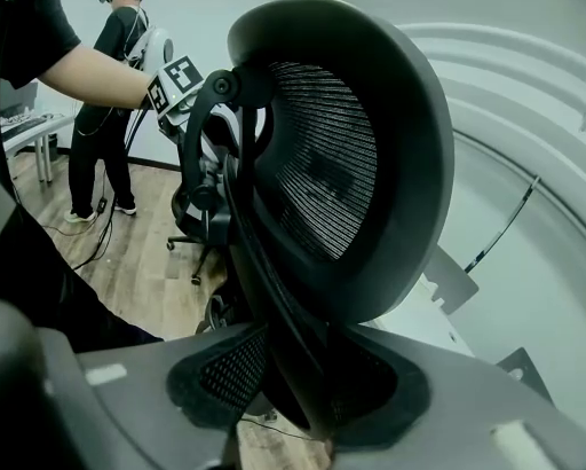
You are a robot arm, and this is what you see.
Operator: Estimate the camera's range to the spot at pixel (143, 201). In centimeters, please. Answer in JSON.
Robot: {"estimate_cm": 145.2}
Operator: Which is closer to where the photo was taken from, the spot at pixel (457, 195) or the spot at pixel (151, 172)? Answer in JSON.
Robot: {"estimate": "spot at pixel (457, 195)"}
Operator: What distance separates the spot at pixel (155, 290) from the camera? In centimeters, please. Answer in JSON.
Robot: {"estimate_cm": 92.7}
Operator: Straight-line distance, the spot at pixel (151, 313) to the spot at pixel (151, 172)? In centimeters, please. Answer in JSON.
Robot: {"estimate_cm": 195.2}
